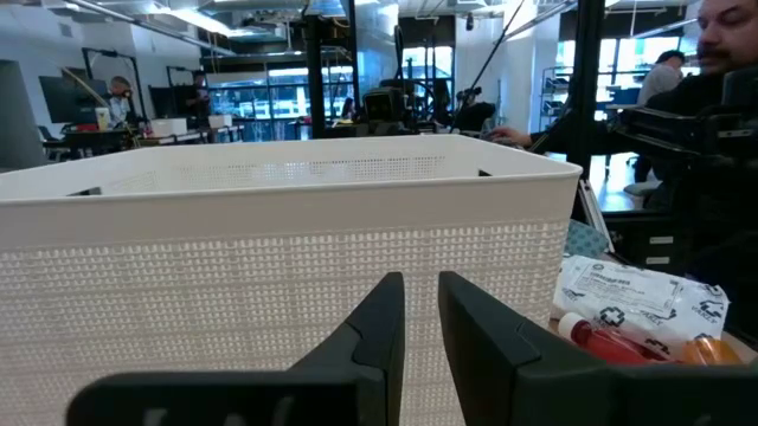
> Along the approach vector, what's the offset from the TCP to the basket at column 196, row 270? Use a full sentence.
Ignoring sideways offset, the basket at column 196, row 270 is ahead of the fingertips along the gripper's pointing direction by 2.8in.
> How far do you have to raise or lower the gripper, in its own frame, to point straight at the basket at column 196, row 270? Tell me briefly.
The gripper should go 1.3in down.
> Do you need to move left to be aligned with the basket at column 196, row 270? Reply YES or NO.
YES
